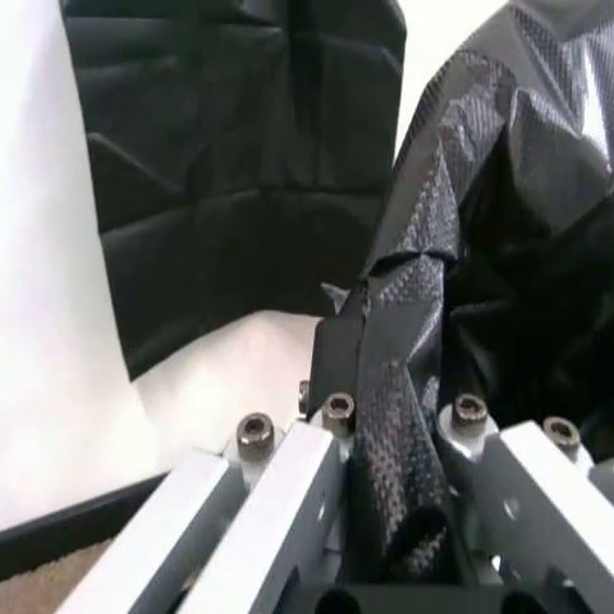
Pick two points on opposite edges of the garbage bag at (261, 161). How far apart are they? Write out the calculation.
Real size: about 28.3 cm
Opposite edges: (95, 189), (394, 139)
Apparent size = sqrt((394 - 95)^2 + (189 - 139)^2) = 303 px
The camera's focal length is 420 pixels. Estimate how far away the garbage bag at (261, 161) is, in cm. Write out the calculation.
Distance from the camera = focal length * real size / apparent size = 420 * 28.3 / 303 = 39.2 cm
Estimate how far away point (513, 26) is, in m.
0.131
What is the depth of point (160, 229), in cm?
38.1
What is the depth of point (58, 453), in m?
0.447
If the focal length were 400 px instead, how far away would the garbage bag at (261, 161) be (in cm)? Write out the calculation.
Distance from the camera = focal length * real size / apparent size = 400 * 28.3 / 303 = 37.4 cm
